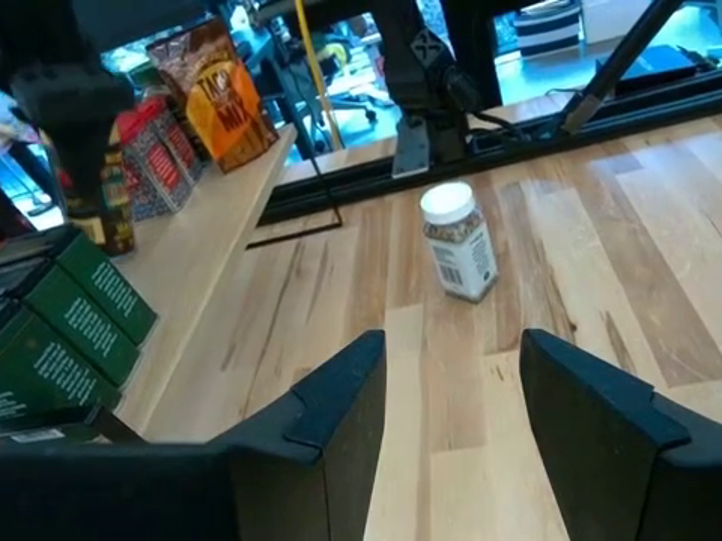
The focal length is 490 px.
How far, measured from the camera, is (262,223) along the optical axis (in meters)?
0.726

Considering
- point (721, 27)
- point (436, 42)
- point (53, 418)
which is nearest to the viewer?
point (53, 418)

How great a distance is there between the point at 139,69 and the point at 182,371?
13.74 inches

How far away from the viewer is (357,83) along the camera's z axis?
3.371 meters

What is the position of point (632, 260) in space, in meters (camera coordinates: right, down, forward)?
(0.248, -0.009, 0.424)

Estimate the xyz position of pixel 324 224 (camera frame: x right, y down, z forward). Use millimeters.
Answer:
(-48, -62, 666)

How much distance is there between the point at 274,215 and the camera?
717 mm

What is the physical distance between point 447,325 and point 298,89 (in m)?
1.951

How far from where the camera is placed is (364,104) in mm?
3180

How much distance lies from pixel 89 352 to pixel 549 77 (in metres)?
3.118

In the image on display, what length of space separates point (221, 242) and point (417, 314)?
19.3 centimetres

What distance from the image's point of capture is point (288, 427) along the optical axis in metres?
0.065

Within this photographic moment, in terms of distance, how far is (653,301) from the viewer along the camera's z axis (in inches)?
15.06

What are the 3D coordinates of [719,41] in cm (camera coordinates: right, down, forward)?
(149.7, -96.0, 190.4)

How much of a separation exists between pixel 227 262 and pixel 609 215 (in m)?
0.374

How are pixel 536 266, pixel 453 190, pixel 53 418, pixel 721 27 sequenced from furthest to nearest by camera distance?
pixel 721 27 → pixel 536 266 → pixel 453 190 → pixel 53 418

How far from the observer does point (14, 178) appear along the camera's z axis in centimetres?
306.8

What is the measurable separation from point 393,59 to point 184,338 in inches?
15.63

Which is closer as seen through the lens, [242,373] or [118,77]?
[118,77]

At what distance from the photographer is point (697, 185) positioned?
0.469m

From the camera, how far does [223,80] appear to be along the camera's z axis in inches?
18.87

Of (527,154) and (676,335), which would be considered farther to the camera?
(527,154)
